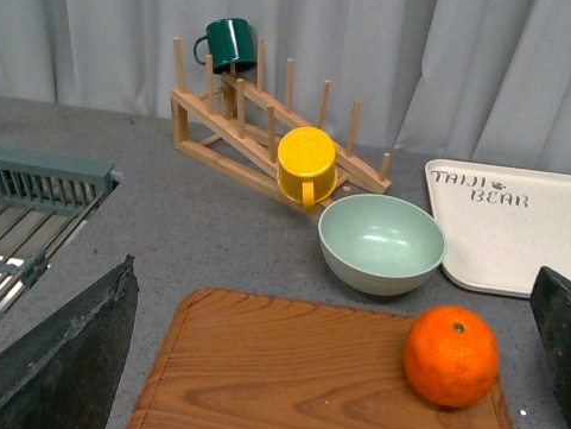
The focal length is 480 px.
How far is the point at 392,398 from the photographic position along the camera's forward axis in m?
0.401

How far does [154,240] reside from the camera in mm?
562

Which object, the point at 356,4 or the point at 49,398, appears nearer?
the point at 49,398

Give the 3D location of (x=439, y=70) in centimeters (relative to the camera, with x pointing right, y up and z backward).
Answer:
(22.5, 21.0, -68.0)

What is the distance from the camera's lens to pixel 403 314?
49.3 centimetres

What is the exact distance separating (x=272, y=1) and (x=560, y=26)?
395mm

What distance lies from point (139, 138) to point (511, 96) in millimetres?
577

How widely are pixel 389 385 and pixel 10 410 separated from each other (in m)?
0.389

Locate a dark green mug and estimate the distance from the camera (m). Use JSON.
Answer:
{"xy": [227, 44], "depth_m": 0.683}

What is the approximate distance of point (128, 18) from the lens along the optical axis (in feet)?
2.436

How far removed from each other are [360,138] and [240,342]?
0.446 metres

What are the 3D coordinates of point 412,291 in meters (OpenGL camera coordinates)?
(0.138, -0.084, -0.520)

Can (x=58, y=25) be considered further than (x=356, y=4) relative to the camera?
Yes

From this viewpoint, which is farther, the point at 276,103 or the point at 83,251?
the point at 276,103

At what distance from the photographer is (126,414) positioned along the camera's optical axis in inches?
15.07

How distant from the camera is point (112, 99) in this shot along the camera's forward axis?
0.830m

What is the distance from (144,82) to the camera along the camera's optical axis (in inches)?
31.95

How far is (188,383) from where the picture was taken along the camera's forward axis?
40.1 cm
